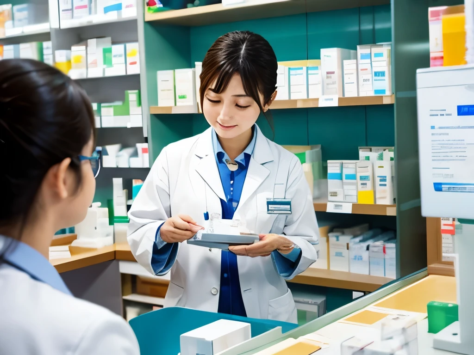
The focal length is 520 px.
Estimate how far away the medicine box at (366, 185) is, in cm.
292.2
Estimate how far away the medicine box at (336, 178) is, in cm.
302.5
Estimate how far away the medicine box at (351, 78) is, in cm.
293.4
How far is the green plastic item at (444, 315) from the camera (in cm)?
153.3
